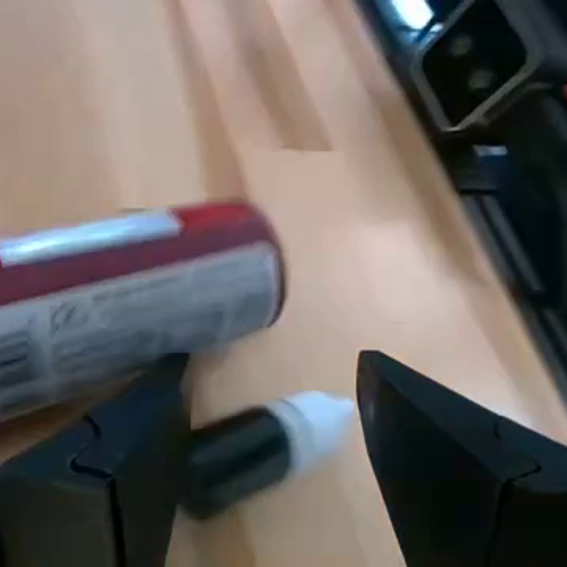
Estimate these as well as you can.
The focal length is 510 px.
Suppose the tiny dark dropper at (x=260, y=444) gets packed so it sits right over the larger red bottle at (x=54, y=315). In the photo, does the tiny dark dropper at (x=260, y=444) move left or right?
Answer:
left
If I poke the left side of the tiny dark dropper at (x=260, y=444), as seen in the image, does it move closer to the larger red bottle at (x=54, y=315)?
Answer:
no
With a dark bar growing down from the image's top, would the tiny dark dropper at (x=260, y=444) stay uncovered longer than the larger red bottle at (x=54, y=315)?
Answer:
yes
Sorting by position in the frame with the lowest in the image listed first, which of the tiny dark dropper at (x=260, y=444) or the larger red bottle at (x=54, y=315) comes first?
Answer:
the tiny dark dropper
